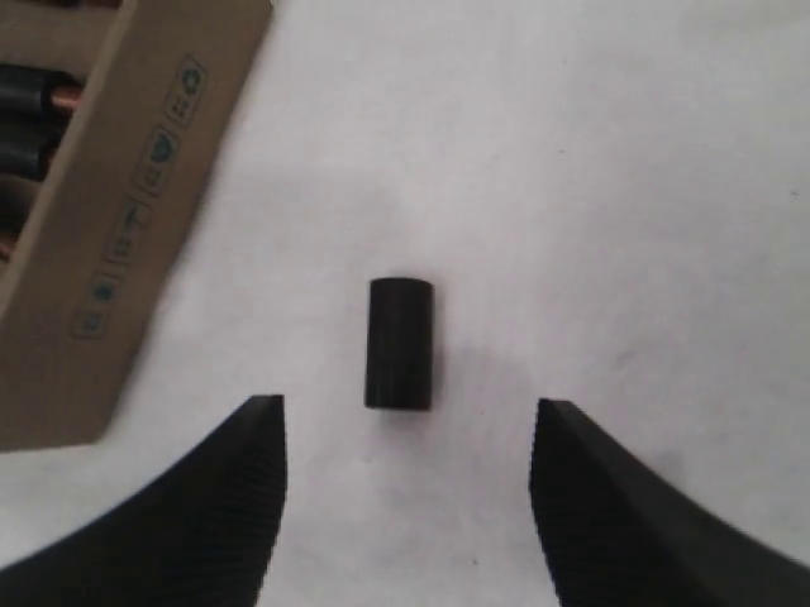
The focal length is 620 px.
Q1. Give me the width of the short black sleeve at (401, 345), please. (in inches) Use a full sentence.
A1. The short black sleeve at (401, 345) is approximately 0.6 inches in width.

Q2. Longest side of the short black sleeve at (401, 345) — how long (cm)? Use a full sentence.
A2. Based on the photo, the length of the short black sleeve at (401, 345) is estimated at 3.2 centimetres.

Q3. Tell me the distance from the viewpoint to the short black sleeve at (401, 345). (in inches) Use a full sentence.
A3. From where the picture was taken, the short black sleeve at (401, 345) is about 6.0 inches away.

